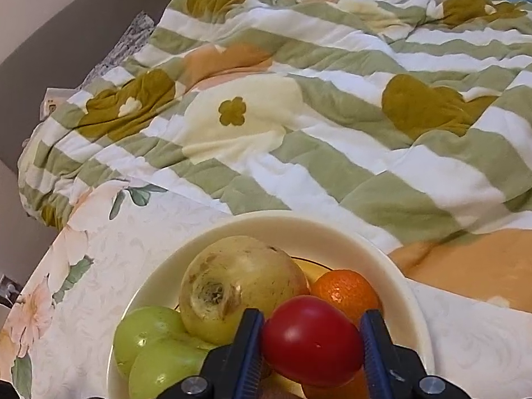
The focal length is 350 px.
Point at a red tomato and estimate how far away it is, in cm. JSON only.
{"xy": [310, 342], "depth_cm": 9.9}
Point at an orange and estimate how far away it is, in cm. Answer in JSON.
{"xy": [344, 289], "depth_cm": 17.2}
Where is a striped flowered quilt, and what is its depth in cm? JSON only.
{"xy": [526, 155], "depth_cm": 39.4}
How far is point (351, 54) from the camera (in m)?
0.64
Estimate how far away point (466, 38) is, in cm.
63.3
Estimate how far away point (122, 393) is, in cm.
18.5
